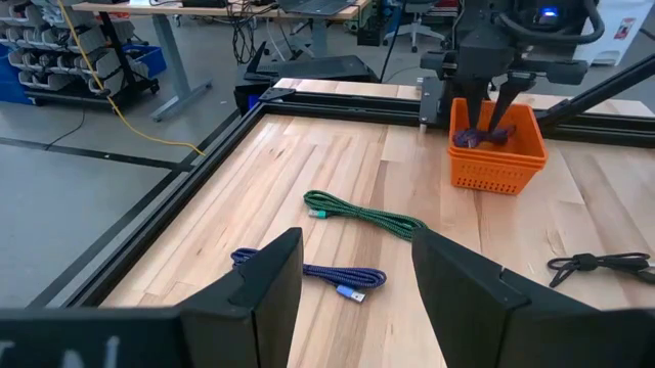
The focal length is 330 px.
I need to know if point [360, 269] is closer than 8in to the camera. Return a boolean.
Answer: false
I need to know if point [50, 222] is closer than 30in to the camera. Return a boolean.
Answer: false
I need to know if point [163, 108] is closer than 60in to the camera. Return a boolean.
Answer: false
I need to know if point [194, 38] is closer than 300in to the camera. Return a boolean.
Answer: true
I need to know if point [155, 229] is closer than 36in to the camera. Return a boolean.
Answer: true
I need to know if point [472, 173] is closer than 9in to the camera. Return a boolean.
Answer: false
